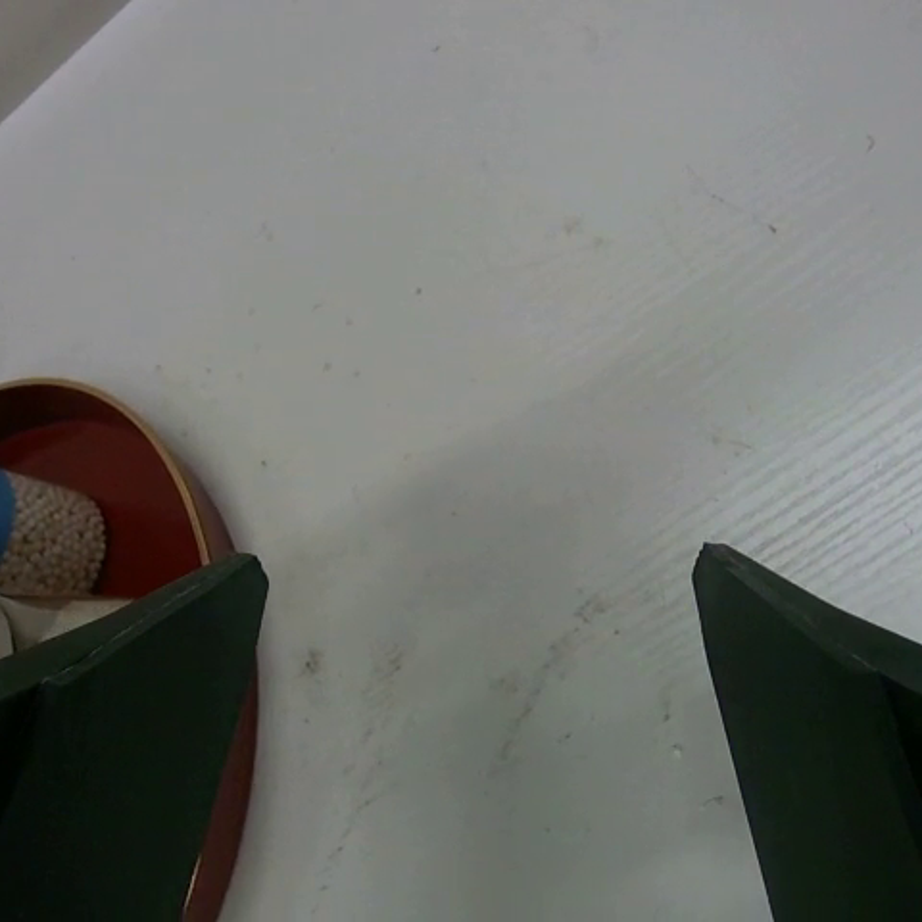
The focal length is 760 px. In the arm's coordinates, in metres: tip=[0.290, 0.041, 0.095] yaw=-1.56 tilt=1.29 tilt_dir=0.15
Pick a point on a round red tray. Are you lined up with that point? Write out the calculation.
Round red tray: pixel (52, 431)
Spot straight below the gripper: (608, 625)
Offset right in the picture ≈ -0.256 m
Offset up in the picture ≈ 0.110 m
Picture right, in the arm's axes = (cos(yaw), sin(yaw)) = (cos(-1.56), sin(-1.56)) = (0.011, -1.000)
Picture up, in the arm's axes = (-sin(yaw), cos(yaw)) = (1.000, 0.011)
Move = offset right · picture right + offset up · picture up = -0.256 · (0.011, -1.000) + 0.110 · (1.000, 0.011) = (0.107, 0.257) m
New position = tip + move = (0.290, 0.041) + (0.107, 0.257) = (0.397, 0.298) m
Distance to move = √(0.107² + 0.257²) = 0.278 m
Lined up (within 0.02 m)? 0.278 ≥ 0.02, so no
